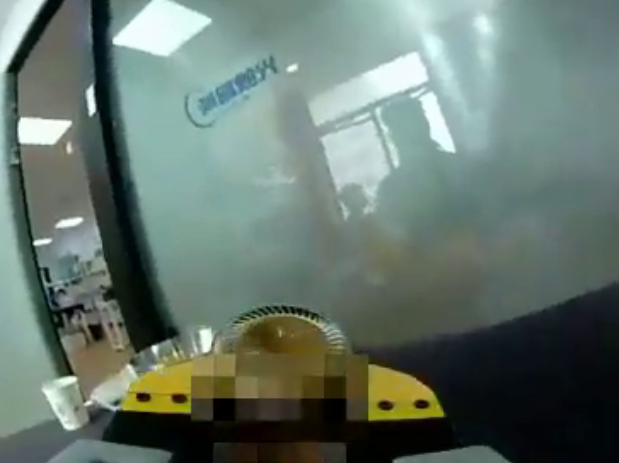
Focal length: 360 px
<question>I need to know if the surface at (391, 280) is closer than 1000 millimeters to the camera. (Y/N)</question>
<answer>Y.</answer>
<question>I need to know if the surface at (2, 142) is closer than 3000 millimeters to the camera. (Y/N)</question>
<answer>Y.</answer>
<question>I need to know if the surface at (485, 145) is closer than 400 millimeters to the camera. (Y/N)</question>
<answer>N.</answer>
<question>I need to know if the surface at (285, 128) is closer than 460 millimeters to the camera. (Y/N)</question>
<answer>N.</answer>
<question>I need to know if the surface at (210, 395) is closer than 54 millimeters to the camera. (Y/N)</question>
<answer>N.</answer>
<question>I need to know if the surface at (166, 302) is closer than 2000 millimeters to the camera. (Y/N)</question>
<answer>Y.</answer>
